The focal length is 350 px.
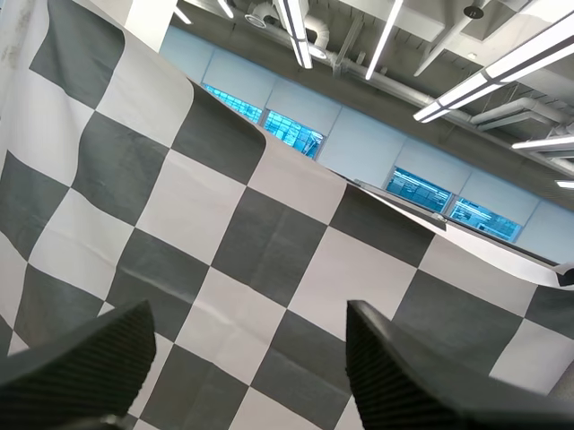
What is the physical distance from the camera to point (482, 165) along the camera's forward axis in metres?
5.674

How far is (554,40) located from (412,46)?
2.838 metres

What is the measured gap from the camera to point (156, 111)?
22.85 inches

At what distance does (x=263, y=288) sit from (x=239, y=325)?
7.9 centimetres

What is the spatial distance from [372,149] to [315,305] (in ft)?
18.649

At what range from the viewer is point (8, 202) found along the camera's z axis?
648 mm

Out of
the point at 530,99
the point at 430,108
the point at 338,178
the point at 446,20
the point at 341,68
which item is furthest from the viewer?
the point at 341,68

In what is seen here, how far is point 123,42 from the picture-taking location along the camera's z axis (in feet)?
1.893

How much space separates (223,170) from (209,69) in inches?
247.31

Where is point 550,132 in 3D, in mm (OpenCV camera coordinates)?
(3501, -1162, 4615)

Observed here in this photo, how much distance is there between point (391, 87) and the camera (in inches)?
209.03

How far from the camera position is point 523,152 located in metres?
5.350

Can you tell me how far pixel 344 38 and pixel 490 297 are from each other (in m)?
5.356

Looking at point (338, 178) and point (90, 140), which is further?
point (90, 140)

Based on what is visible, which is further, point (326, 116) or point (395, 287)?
point (326, 116)

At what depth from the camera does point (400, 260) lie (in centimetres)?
54.5

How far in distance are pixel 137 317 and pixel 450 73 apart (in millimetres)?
5911

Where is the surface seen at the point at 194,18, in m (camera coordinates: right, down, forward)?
(-1.671, -3.521, 6.048)

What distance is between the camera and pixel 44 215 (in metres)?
0.629

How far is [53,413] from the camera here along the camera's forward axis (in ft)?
0.230

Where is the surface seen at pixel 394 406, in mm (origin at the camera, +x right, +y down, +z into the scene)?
(23, 42, 77)

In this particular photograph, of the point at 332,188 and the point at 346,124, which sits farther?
the point at 346,124

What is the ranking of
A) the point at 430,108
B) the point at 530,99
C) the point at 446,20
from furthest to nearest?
the point at 430,108, the point at 530,99, the point at 446,20
